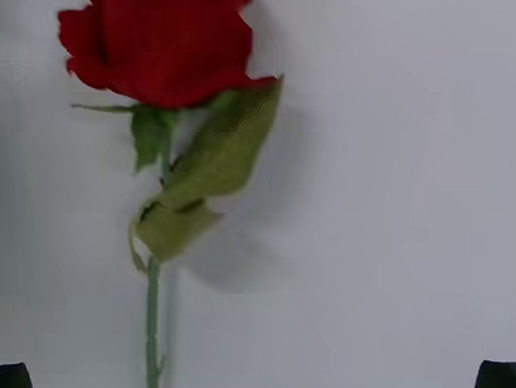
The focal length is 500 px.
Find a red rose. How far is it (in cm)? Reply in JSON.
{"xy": [185, 29], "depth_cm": 18.8}
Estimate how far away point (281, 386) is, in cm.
24.4
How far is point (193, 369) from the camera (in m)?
0.257
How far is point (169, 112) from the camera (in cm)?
21.3
